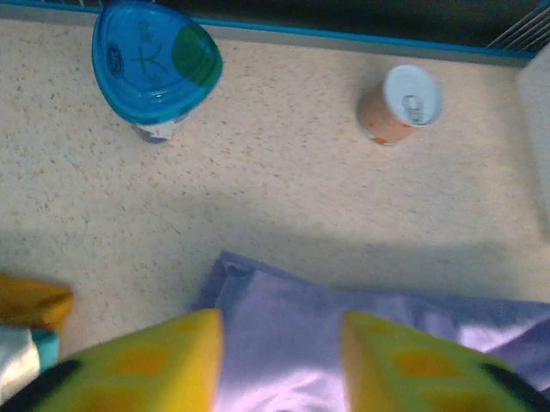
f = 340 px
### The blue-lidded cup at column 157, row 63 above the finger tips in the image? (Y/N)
Y

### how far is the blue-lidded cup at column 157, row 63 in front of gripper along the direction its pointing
209 mm

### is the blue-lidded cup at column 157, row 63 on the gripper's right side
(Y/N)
N

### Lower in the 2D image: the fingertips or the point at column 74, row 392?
the point at column 74, row 392

